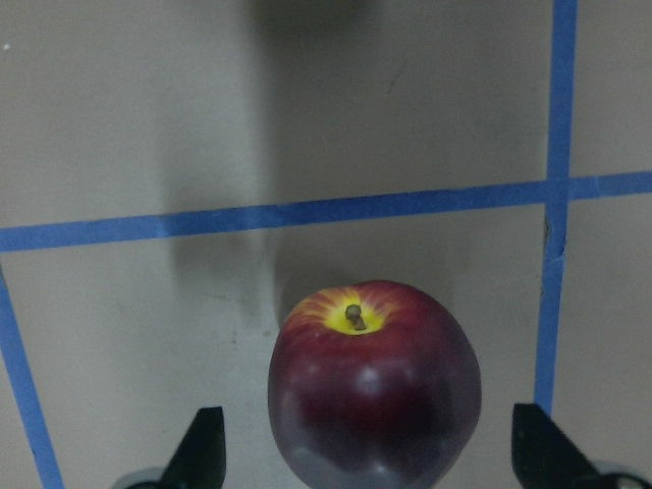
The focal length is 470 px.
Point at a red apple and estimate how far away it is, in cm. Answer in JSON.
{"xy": [374, 384], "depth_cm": 15.5}
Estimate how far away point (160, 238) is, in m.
0.20
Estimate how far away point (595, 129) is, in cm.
20.0
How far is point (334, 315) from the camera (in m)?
0.17
